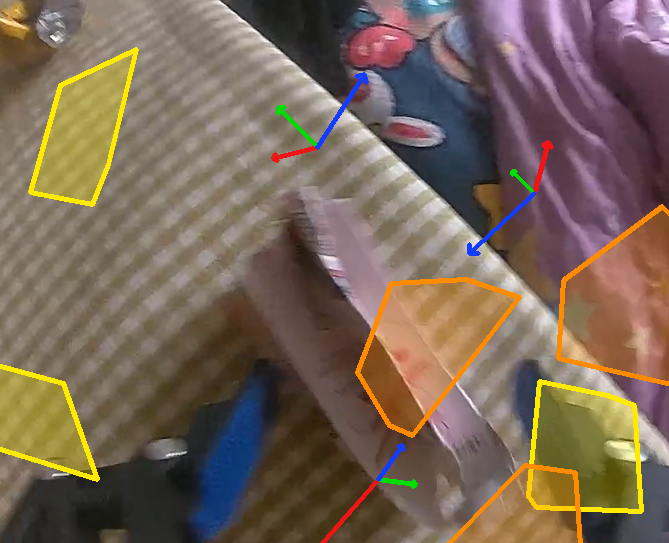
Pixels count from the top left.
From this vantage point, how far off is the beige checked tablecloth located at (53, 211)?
0.121m
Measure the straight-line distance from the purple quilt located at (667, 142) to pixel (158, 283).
0.693m
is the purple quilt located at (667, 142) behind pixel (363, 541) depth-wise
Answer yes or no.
yes
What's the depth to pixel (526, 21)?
0.570m
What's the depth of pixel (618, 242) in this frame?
0.469m
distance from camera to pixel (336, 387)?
0.082m
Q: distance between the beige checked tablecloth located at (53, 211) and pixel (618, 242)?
0.590m
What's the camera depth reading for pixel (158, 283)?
0.119m
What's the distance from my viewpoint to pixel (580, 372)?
0.116m
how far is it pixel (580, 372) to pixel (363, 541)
0.086m
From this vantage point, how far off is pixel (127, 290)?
0.118m
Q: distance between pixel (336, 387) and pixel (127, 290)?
0.075m
